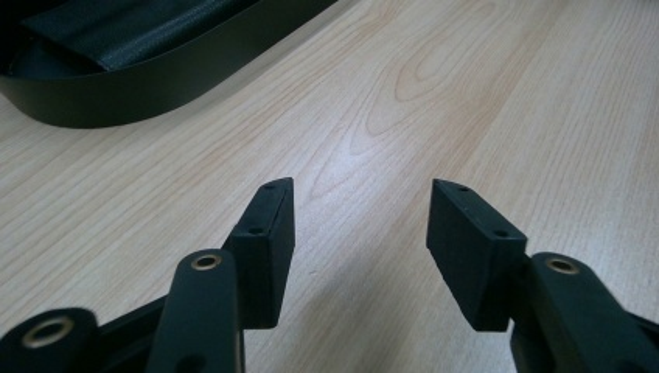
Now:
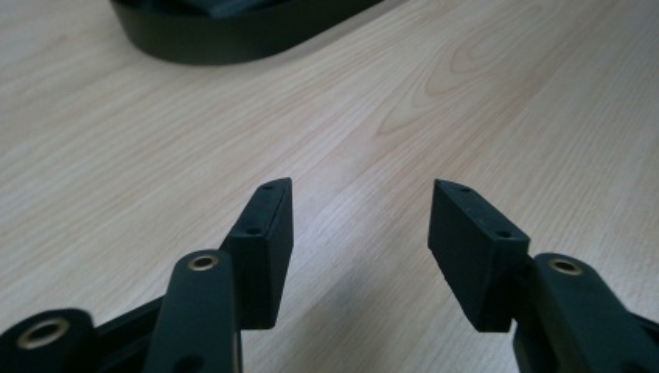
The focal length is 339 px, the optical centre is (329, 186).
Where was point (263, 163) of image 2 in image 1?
[169, 258]
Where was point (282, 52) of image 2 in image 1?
[197, 97]
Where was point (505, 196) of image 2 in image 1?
hidden
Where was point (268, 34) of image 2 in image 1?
[173, 82]
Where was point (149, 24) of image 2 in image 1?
[20, 88]
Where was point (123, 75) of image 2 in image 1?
[1, 151]
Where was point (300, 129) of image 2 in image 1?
[216, 202]
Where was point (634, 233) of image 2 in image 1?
[626, 301]
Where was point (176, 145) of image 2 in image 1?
[61, 244]
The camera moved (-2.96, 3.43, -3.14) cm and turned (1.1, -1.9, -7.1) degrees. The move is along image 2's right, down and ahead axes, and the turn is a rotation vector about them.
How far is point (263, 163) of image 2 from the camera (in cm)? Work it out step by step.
Same point in image 1: (169, 258)
Lens distortion: small
Without the rotation = (169, 258) rotated by (-1.1, 1.9, 7.1) degrees = (174, 244)
Shift in x = 174 - 263 = -89 px
Pixels from centre = 174 - 329 = -155 px
Depth = (focal length · move right - pixels from centre · move ahead) / shift = (339 · (-2.96) - (-155) · (-3.14)) / (-89) = (-1003.44 - 486.7) / (-89) = -1490.14 / (-89) = 16.7 cm
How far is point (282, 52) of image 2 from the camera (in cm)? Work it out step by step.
Same point in image 1: (197, 97)
Lens distortion: small
Without the rotation = (197, 97) rotated by (-1.1, 1.9, 7.1) degrees = (222, 90)
Shift in x = 222 - 282 = -60 px
Pixels from centre = 222 - 329 = -107 px
Depth = (focal length · move right - pixels from centre · move ahead) / shift = (339 · (-2.96) - (-107) · (-3.14)) / (-60) = (-1003.44 - 335.98) / (-60) = -1339.42 / (-60) = 22.3 cm
